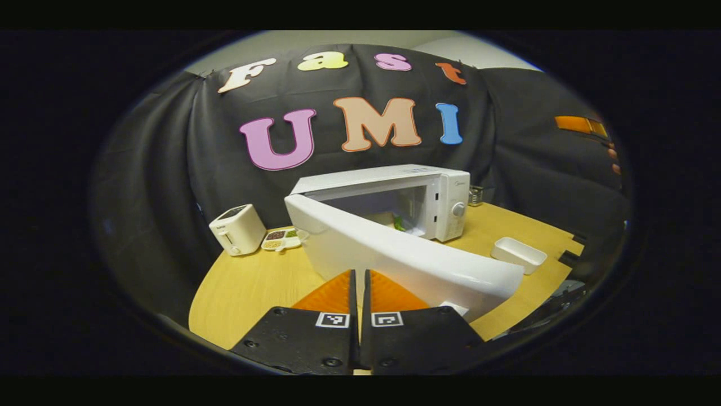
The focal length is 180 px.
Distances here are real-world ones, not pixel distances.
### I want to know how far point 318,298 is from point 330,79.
0.783m

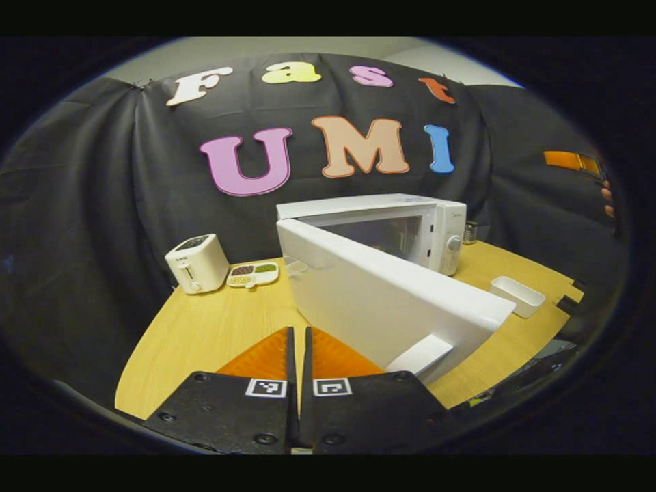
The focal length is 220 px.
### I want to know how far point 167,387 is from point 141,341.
0.199m

